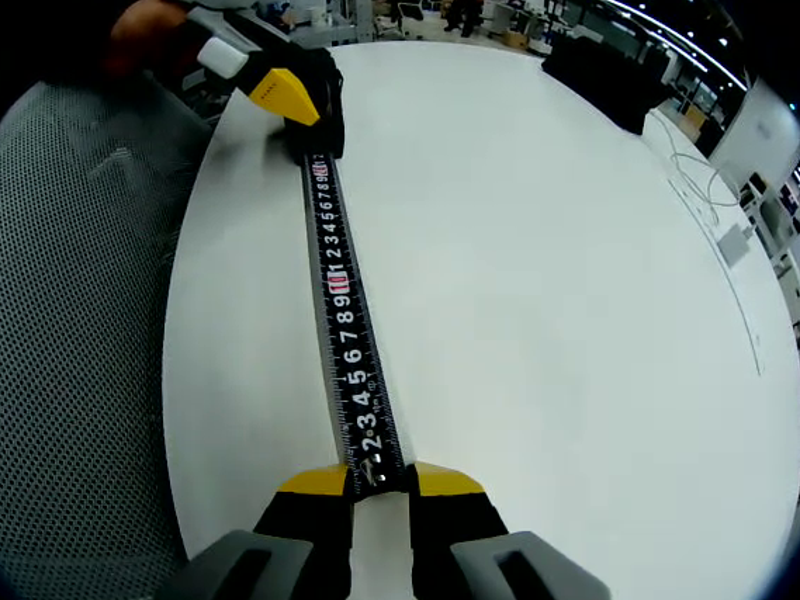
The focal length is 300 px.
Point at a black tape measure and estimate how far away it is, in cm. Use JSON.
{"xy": [353, 373], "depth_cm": 12.8}
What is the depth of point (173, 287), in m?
0.169
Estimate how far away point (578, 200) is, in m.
0.197
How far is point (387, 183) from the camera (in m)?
0.196
